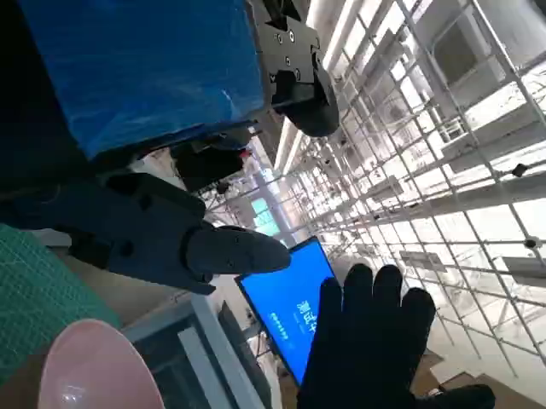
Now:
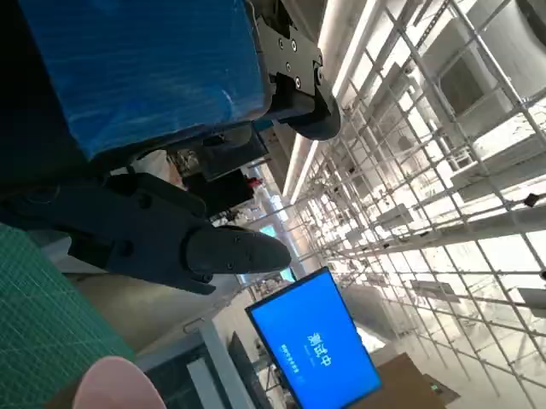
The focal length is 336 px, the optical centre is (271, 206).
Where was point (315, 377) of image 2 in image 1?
[304, 342]
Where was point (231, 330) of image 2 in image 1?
[221, 299]
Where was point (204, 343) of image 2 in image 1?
[194, 313]
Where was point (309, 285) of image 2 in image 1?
[299, 255]
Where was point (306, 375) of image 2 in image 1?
[296, 341]
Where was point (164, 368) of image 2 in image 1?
[155, 338]
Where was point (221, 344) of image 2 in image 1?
[211, 313]
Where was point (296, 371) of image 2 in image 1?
[286, 337]
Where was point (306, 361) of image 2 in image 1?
[296, 328]
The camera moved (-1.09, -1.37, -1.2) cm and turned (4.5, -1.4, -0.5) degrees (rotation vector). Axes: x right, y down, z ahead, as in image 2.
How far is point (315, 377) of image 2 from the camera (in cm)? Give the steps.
Same point in image 1: (304, 342)
Lens distortion: small
Corrected for the turn = (304, 342) rotated by (-4.5, 1.4, 0.5) degrees = (312, 375)
Disparity in x = 312 - 315 = -3 px, too small to triangulate
Depth ≈ 112.3 cm
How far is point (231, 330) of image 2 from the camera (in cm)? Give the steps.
Same point in image 1: (221, 299)
Lens distortion: small
Corrected for the turn = (221, 299) rotated by (-4.5, 1.4, 0.5) degrees = (227, 327)
Disparity in x = 227 - 231 = -4 px, too small to triangulate
Depth ≈ 118.5 cm
